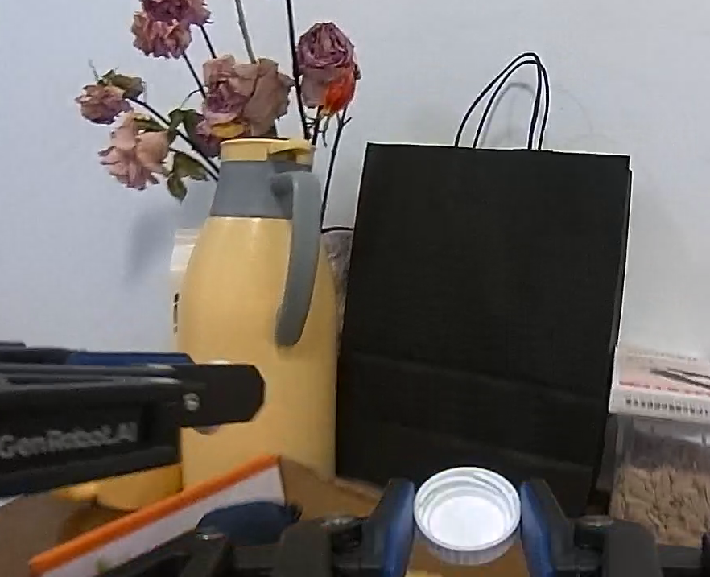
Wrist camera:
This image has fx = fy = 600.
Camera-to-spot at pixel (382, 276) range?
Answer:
562mm
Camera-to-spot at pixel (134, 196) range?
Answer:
873mm
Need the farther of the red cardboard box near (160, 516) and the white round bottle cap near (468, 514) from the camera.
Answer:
the red cardboard box
